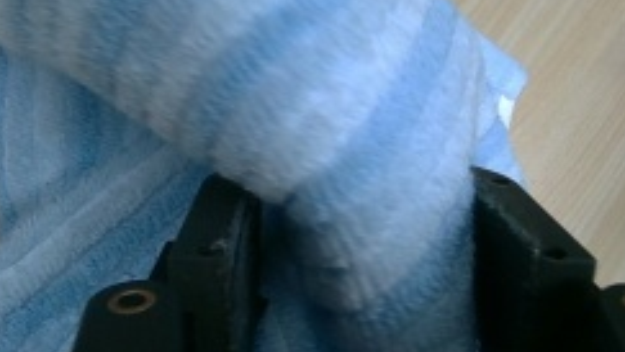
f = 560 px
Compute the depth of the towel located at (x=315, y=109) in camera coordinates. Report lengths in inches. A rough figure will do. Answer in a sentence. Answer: I'd say 3in.
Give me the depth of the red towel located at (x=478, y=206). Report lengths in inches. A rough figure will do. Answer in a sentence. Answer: I don't see a red towel.
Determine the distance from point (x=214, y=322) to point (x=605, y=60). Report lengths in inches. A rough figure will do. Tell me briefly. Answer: Just about 8in.
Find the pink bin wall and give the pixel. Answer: I don't see the pink bin wall anywhere in the frame.
